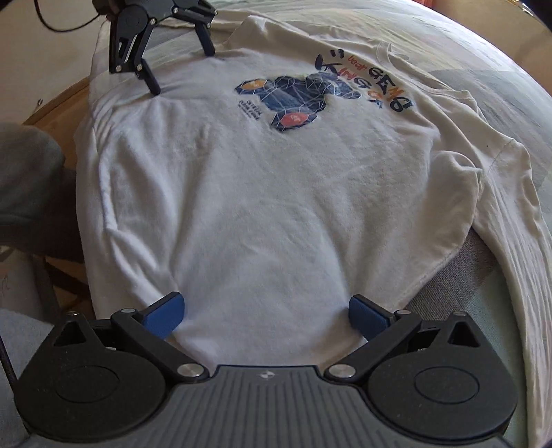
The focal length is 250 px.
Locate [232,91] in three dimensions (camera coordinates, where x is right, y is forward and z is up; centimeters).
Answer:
(-3.8, 24.5, 15.8)

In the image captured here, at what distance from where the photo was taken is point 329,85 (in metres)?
0.242

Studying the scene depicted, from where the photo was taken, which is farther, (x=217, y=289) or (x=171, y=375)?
(x=217, y=289)

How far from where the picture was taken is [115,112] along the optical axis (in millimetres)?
253

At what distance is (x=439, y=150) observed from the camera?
0.188 metres

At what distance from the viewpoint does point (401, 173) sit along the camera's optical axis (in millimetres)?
184

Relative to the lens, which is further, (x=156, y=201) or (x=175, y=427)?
(x=156, y=201)

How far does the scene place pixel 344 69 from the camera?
0.869 feet

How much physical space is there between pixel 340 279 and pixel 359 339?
0.040m

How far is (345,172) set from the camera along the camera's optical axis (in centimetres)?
19.0

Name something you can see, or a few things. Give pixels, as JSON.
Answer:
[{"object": "bed", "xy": [518, 69]}]

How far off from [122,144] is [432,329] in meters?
0.279

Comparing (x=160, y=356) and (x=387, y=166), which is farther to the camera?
(x=387, y=166)

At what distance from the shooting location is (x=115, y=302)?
0.512 feet

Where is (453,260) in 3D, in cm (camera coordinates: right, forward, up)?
(14.0, 15.6, -1.8)

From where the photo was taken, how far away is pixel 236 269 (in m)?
0.161

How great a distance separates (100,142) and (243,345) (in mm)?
256

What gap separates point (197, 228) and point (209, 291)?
0.145 feet
